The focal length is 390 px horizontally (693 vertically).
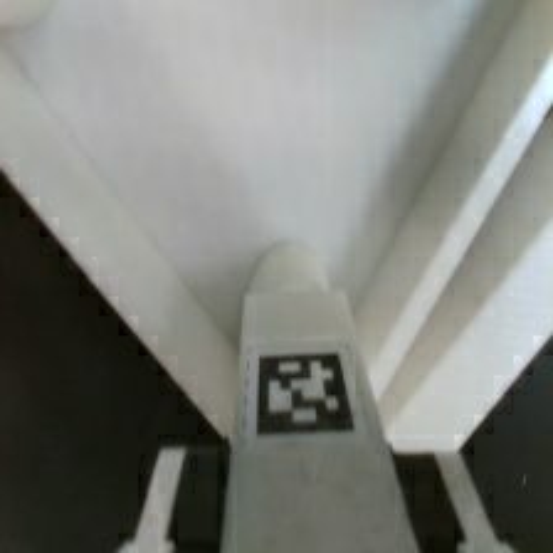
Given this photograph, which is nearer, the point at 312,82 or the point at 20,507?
the point at 312,82

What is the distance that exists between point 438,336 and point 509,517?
8.1 cm

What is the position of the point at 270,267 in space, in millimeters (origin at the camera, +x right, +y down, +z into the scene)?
(-4, -1, 140)

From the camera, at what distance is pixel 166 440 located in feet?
0.519

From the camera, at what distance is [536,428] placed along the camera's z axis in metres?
0.166

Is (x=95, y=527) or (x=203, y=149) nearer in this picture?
(x=203, y=149)

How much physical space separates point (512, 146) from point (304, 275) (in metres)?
0.067

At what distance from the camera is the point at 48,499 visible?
0.528 ft

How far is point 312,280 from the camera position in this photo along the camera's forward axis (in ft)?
0.450

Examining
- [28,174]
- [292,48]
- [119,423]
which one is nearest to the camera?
[28,174]

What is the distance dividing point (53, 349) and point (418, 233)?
137 mm

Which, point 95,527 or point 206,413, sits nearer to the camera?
point 206,413

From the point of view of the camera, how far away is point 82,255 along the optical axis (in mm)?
114

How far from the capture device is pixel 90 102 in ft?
0.433

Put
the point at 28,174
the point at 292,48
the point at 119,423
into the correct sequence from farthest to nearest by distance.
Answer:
1. the point at 119,423
2. the point at 292,48
3. the point at 28,174

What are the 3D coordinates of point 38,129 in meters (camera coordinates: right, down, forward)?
(-0.076, -0.025, 0.124)

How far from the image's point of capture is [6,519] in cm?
16.2

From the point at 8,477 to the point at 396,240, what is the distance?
163 millimetres

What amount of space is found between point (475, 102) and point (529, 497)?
0.105 metres

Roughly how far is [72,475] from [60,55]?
3.65 inches

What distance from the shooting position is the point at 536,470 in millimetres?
170

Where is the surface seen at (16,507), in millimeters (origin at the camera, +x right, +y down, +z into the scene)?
(-109, 55, 161)

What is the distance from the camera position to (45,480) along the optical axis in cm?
15.9
